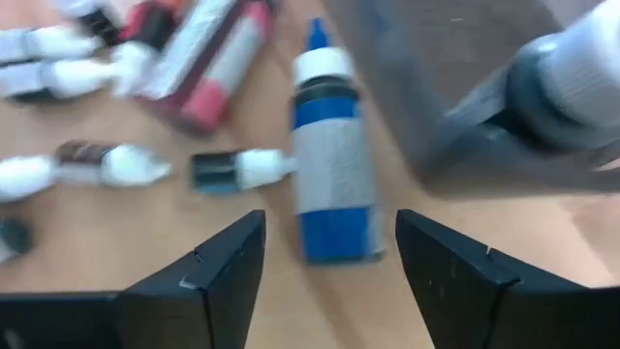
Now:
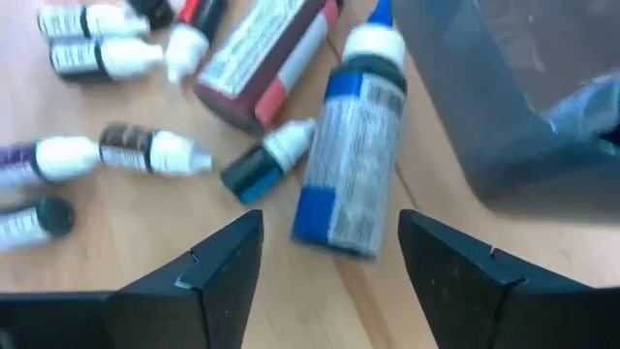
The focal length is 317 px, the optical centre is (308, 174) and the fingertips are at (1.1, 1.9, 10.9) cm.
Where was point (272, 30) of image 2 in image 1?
[205, 38]
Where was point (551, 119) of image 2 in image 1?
[457, 112]
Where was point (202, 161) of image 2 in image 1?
[159, 170]
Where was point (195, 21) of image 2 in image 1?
[140, 35]
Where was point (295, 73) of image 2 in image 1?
[236, 78]
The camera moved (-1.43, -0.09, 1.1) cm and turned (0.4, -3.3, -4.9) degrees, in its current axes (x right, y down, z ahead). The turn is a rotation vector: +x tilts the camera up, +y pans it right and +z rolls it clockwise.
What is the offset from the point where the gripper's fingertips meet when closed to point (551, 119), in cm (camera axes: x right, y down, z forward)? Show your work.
In image 1: (457, 112)
Lens distortion: small
Without the rotation = (457, 112) rotated by (-0.4, 3.3, 4.9) degrees = (485, 127)
Disparity in x = 485 − 551 = -66 px
Pixels from centre = 485 − 308 = 177 px
Depth = (focal length × move right − pixels from centre × move ahead) ÷ disparity = (317 × (-1.43) − 177 × 1.1) ÷ (-66) = (-453.31 − 194.7) ÷ (-66) = -648.01 ÷ (-66) = 9.8 cm
Right of the camera = (x − centre x) × depth ÷ focal length = (551 − 308) × 9.8 ÷ 317 = 7.5 cm
Down from the camera = (y − centre y) × depth ÷ focal length = (119 − 174) × 9.8 ÷ 317 = -1.7 cm
From the fingertips = (right, down, depth) − fingertips = (7.5, -1.7, 9.8) − (1.1, 1.9, 10.9) = (6.4, -3.6, -1.1) cm
Would closing now pinch that exact spot? no
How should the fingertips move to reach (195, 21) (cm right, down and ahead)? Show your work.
In image 1: (140, 35)
Lens distortion: small
Without the rotation = (140, 35) rotated by (-0.4, 3.3, 4.9) degrees = (175, 29)
Disparity in x = 175 − 195 = -20 px
Pixels from centre = 175 − 308 = -133 px
Depth = (focal length × move right − pixels from centre × move ahead) ÷ disparity = (317 × (-1.43) − (-133) × 1.1) ÷ (-20) = (-453.31 − (-146.3)) ÷ (-20) = -307.01 ÷ (-20) = 15.4 cm
Right of the camera = (x − centre x) × depth ÷ focal length = (195 − 308) × 15.4 ÷ 317 = -5.5 cm
Down from the camera = (y − centre y) × depth ÷ focal length = (21 − 174) × 15.4 ÷ 317 = -7.4 cm
From the fingertips = (right, down, depth) − fingertips = (-5.5, -7.4, 15.4) − (1.1, 1.9, 10.9) = (-6.6, -9.3, 4.5) cm
Would closing now pinch that exact spot? no
